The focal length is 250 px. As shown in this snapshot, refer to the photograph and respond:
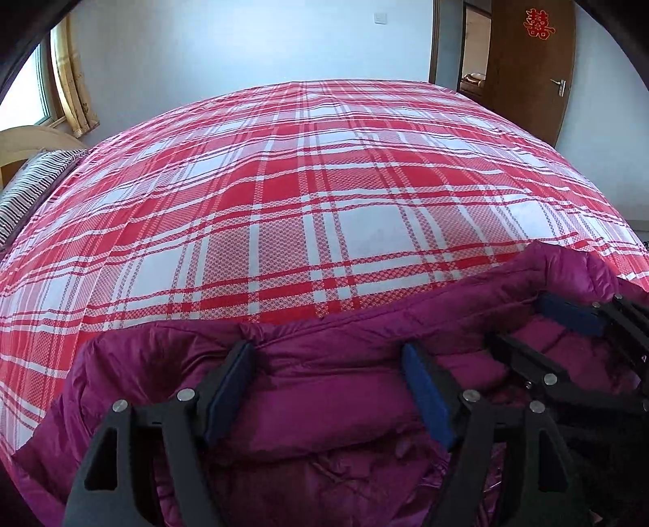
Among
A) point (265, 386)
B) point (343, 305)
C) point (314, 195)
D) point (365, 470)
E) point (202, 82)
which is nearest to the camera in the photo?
point (365, 470)

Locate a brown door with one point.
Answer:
[535,73]

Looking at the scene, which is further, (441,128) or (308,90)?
(308,90)

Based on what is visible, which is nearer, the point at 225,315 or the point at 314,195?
the point at 225,315

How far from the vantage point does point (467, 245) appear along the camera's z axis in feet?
0.499

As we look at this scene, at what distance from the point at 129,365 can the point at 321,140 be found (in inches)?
11.04

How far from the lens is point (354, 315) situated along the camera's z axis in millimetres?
120

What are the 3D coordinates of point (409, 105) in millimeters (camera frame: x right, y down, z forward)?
(175, -372, 418)

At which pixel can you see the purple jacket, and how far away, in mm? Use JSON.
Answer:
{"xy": [324, 405], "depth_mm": 92}

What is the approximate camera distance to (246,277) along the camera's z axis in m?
0.144

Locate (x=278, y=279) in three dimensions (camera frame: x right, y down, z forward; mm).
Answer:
(-28, 0, 141)

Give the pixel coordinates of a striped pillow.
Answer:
(29, 190)

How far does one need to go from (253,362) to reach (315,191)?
0.137 meters

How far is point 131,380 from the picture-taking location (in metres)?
0.089

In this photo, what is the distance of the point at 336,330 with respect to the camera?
11.4cm

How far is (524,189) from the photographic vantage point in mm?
201

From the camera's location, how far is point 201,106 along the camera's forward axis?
590 millimetres

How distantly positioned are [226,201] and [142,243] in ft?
0.284

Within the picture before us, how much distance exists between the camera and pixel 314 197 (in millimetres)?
182

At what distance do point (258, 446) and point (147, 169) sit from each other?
0.395 m
